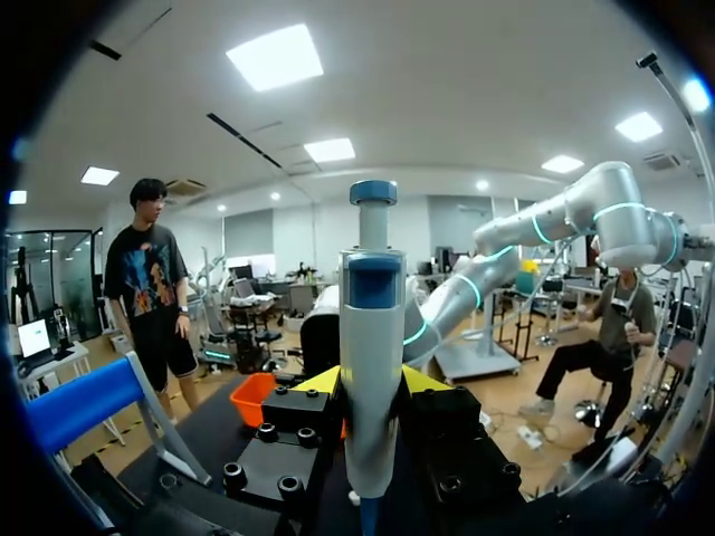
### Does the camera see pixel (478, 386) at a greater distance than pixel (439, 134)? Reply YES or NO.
NO

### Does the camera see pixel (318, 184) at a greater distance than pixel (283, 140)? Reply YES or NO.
YES

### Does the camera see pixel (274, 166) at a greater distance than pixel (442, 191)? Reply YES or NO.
NO

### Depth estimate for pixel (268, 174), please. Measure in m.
3.43

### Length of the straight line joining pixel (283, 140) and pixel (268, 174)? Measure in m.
1.23

